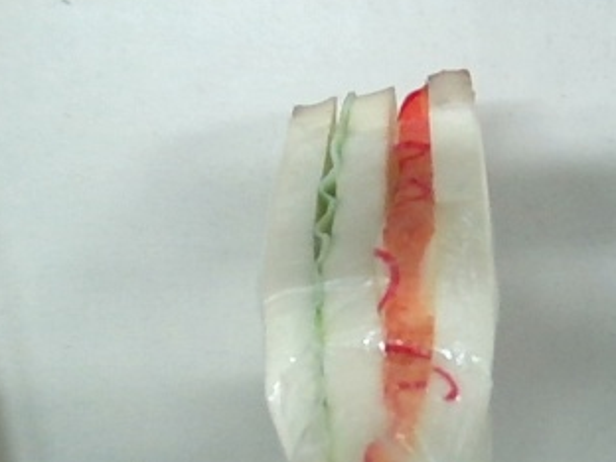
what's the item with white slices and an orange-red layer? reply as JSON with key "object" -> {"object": "sandwich"}
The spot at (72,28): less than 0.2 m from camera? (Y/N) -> N
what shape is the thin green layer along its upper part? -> wavy, like a ruffle
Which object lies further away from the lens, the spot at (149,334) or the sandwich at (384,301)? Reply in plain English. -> For the spot at (149,334) versus the sandwich at (384,301), the deeper object is the spot at (149,334).
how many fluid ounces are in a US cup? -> There are 8 US fluid ounces in a US cup.
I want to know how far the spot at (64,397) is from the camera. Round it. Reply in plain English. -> The depth of the spot at (64,397) is 0.29 m.
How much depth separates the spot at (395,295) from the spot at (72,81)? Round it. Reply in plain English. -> The depth gap between the spot at (395,295) and the farther spot at (72,81) is 0.13 m.
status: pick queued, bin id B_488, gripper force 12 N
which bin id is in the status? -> B_488
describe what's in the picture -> A sandwich in clear wrap, with thin green and orange-red fillings between white slices, sits against a plain pale surface.
